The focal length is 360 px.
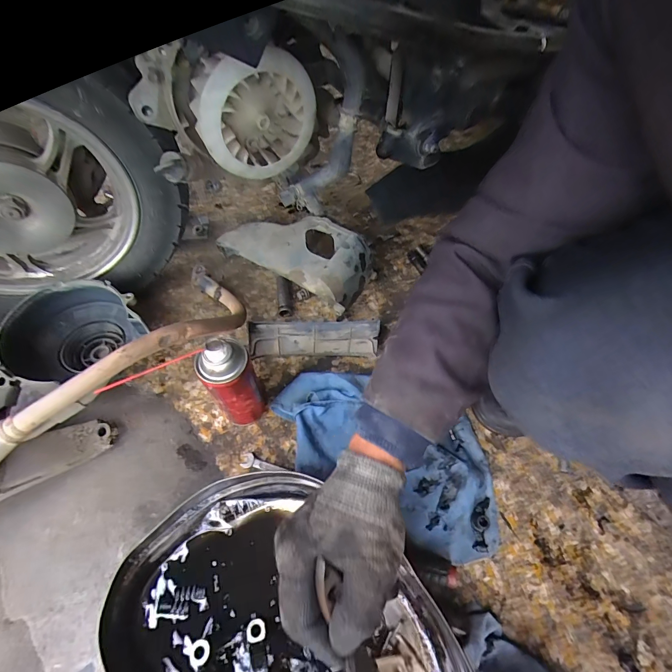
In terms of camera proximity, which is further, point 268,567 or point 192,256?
point 192,256

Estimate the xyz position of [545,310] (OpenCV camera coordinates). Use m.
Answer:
(0.108, -0.013, 0.185)

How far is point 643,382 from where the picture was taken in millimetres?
149

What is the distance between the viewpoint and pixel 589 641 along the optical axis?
15.36 inches

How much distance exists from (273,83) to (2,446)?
0.474m

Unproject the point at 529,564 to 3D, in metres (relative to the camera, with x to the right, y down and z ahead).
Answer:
(0.230, 0.272, 0.428)

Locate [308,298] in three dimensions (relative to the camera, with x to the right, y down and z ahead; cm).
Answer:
(-4.9, -6.6, 62.7)

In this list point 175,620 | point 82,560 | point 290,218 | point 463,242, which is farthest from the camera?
point 290,218

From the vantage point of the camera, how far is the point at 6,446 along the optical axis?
37.8 cm

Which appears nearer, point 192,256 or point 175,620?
point 175,620

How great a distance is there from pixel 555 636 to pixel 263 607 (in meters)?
0.319

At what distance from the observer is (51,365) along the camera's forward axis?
508 millimetres

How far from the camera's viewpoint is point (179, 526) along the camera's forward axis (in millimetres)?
404

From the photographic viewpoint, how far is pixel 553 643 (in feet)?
1.276

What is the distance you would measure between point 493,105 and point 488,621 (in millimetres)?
654

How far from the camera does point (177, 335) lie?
431 mm

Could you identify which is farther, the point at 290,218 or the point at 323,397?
the point at 290,218

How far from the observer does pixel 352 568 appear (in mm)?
214

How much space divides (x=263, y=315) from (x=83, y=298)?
0.878 ft

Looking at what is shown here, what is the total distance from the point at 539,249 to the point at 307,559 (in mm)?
253

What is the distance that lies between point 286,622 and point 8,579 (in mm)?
421

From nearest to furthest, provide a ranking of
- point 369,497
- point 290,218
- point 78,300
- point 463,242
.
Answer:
point 369,497, point 463,242, point 78,300, point 290,218

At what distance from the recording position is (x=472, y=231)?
0.277m
